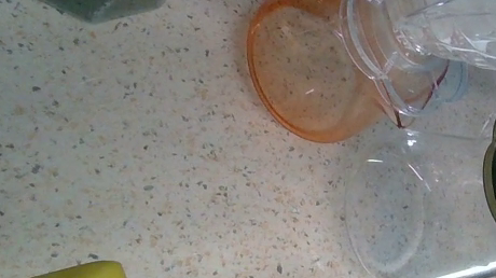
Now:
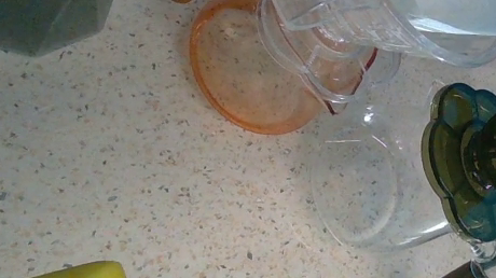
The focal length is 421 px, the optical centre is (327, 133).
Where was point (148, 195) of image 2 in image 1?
[185, 189]
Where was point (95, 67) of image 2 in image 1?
[149, 44]
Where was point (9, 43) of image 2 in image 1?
[66, 5]
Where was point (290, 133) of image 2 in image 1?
[331, 143]
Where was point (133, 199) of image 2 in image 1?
[169, 192]
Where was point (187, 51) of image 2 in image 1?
[241, 42]
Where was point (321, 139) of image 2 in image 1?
[361, 155]
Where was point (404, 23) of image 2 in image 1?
out of view
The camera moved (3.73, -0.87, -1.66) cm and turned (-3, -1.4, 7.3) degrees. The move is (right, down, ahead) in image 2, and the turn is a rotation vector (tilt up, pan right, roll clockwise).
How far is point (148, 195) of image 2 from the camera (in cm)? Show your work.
In image 1: (185, 189)
Lens distortion: small
Without the rotation = (185, 189) rotated by (3, 1.4, -7.3) degrees = (204, 183)
Shift in x = 204 − 148 = 56 px
Pixels from centre = 204 − 327 = -123 px
Depth = (focal length × move right − pixels from centre × move ahead) ÷ shift = (421 × 3.73 − (-123) × (-1.66)) ÷ 56 = (1570.33 − 204.18) ÷ 56 = 1366.15 ÷ 56 = 24.4 cm
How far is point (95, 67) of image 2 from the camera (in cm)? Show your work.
In image 1: (149, 44)
Lens distortion: small
Without the rotation = (149, 44) rotated by (3, 1.4, -7.3) degrees = (148, 45)
Shift in x = 148 − 95 = 53 px
Pixels from centre = 148 − 327 = -179 px
Depth = (focal length × move right − pixels from centre × move ahead) ÷ shift = (421 × 3.73 − (-179) × (-1.66)) ÷ 53 = (1570.33 − 297.14) ÷ 53 = 1273.19 ÷ 53 = 24.0 cm
